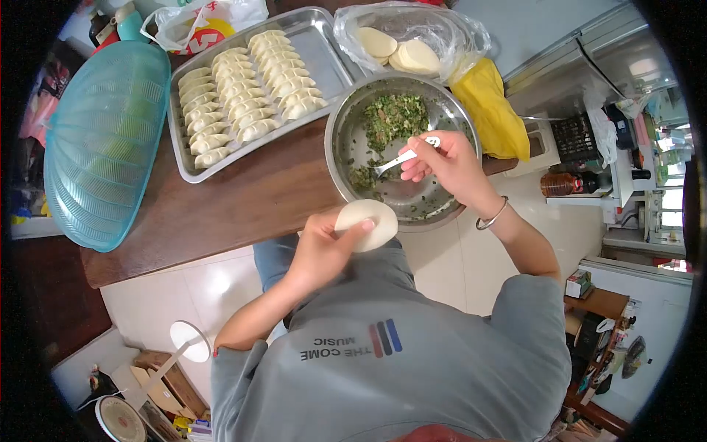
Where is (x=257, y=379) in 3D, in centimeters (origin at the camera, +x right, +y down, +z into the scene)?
(-11.7, 19.7, 19.2)

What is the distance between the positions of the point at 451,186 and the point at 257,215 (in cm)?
27.8

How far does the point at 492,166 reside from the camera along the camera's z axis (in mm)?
391

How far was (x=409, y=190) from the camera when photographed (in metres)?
0.353

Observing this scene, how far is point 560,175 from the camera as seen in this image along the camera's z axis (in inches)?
39.95

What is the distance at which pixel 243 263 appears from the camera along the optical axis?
3.678 feet

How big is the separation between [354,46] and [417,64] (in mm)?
125

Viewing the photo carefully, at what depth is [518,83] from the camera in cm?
34.0

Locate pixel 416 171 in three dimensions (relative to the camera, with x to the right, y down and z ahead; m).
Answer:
(0.078, -0.053, 0.283)

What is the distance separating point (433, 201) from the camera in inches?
14.19

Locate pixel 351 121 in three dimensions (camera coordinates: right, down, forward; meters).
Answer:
(-0.007, -0.138, 0.324)

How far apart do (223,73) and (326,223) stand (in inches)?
12.84

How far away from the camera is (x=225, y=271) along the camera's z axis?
3.492ft

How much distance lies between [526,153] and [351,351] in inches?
18.31

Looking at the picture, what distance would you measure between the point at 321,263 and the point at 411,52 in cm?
38.1

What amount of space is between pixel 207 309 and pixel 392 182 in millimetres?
1292

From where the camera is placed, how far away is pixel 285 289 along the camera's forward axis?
262 millimetres

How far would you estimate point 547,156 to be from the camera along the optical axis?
803mm
